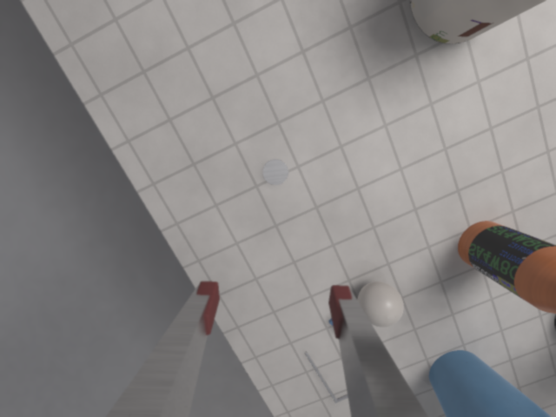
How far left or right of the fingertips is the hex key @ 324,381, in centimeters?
5.1 cm to the right
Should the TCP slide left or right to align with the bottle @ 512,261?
right
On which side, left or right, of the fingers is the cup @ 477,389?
right
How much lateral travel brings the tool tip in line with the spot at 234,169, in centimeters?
3.9 cm to the left
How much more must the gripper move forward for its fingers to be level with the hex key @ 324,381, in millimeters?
91 mm
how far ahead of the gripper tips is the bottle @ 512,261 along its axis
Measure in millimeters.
78 mm
